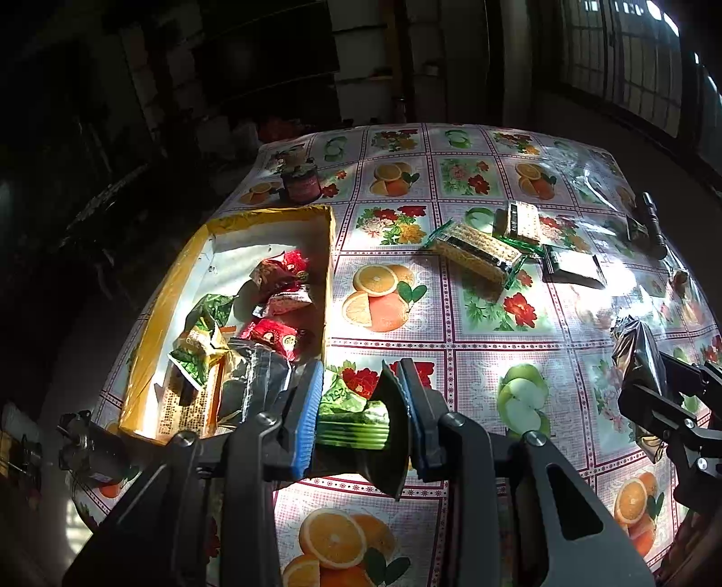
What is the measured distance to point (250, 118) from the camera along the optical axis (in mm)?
1984

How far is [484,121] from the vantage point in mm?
1665

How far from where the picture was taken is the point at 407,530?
13.2cm

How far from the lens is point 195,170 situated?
158.9 centimetres

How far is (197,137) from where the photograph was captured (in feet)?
6.714

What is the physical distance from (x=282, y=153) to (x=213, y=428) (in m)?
0.565

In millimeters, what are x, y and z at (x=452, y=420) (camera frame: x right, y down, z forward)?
(29, 37, 75)

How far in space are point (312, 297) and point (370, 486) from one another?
6.46 inches

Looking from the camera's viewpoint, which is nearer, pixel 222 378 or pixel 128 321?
pixel 222 378

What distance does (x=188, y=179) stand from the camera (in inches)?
60.98

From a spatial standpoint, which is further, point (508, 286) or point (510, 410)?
point (508, 286)

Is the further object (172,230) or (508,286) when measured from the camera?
(172,230)

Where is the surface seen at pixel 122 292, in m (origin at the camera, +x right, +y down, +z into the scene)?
(-1.772, -0.039, 1.528)

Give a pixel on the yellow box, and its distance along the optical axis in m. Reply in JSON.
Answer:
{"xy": [178, 289], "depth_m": 0.274}

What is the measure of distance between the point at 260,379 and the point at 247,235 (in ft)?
0.750

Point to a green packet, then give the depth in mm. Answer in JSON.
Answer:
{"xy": [354, 423], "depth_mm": 90}

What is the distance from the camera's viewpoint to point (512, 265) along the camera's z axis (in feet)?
0.820

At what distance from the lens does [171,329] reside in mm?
253

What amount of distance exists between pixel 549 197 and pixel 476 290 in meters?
0.252
